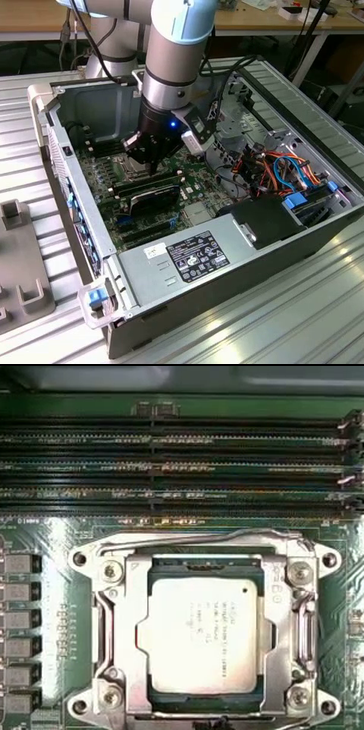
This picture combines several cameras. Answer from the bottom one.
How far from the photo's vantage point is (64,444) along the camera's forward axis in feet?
0.59

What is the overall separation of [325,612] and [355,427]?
0.224 feet

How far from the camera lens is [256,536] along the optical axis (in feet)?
0.59

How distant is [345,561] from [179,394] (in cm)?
8.9

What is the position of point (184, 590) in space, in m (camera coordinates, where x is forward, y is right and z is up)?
(0.172, 0.001, -0.016)

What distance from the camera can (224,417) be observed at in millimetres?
181

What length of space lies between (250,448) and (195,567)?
0.160 ft

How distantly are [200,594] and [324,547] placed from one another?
0.05 meters

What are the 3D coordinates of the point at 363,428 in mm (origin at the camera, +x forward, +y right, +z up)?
(171, 65, 42)

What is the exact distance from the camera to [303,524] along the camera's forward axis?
180 mm

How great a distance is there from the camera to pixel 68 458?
180 millimetres

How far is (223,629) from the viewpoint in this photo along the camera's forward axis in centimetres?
17.0

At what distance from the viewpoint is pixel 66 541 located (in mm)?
181

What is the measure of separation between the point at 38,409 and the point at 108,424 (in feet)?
0.09

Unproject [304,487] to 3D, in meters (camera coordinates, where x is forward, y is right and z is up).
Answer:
(0.179, 0.046, 0.022)

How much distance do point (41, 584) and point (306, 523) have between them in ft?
0.34

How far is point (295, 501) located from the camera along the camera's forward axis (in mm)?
179

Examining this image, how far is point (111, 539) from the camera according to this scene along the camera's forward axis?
0.592ft
